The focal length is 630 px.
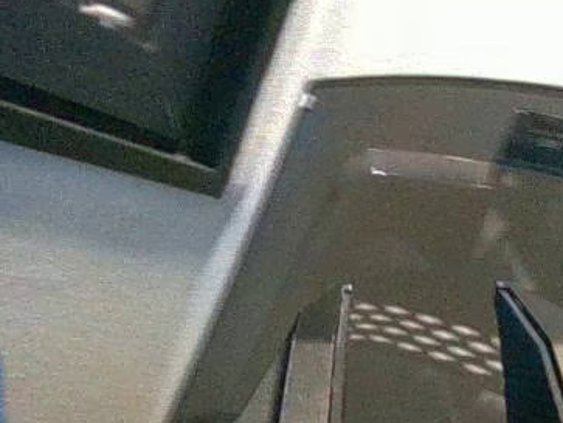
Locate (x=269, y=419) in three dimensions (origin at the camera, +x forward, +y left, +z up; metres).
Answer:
(0.076, 0.001, -0.025)

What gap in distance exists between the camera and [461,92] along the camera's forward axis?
1.241 ft

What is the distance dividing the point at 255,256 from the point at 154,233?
207mm

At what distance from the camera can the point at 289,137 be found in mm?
440

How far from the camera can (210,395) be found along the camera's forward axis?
0.411 metres

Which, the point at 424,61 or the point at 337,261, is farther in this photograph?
the point at 424,61

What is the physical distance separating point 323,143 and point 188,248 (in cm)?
26.1

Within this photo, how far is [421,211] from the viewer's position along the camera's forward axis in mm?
375

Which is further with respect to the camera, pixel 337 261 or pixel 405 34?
pixel 405 34

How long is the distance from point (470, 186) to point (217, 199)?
0.337m

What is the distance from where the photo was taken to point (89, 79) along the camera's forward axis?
52.6cm

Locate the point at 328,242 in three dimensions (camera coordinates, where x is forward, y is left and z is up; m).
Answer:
(0.401, -0.030, -0.020)

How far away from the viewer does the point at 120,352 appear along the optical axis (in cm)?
61.4

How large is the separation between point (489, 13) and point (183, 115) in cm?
29.9

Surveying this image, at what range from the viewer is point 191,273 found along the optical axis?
0.649m

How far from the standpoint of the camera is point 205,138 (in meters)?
0.612

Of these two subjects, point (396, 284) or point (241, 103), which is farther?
point (241, 103)

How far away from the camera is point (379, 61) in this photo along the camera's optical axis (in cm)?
59.7

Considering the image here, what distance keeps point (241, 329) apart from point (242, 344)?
0.033ft

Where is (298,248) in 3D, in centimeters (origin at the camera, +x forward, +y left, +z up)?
(41.0, -1.2, -2.4)

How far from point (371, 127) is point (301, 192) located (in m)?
0.063
